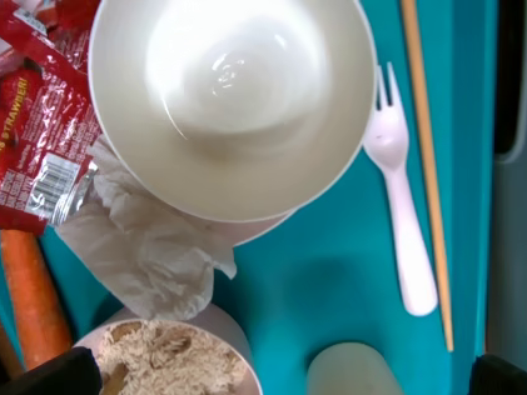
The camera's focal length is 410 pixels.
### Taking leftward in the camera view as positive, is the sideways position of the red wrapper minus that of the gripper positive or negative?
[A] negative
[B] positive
B

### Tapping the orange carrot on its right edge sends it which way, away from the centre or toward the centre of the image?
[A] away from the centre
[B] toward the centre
A

